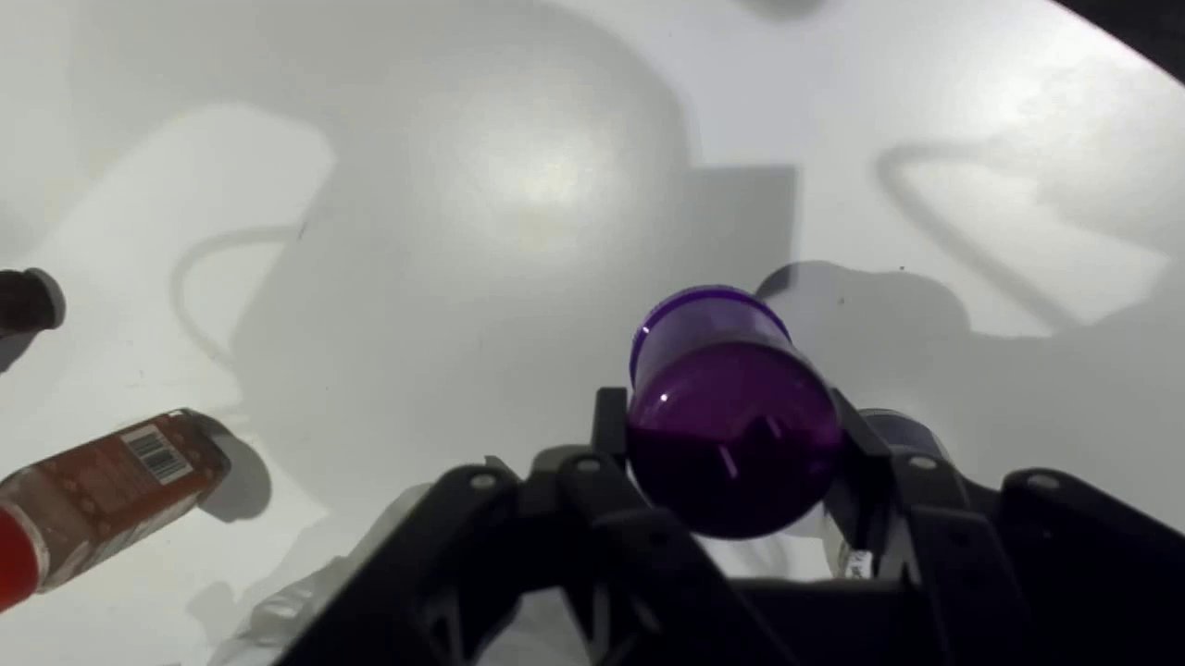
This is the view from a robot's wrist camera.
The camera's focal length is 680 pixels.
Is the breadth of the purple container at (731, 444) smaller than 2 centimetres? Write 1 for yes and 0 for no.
0
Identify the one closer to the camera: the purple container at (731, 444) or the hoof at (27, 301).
That's the purple container.
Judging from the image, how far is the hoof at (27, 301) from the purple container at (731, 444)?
They're about 37.7 centimetres apart.
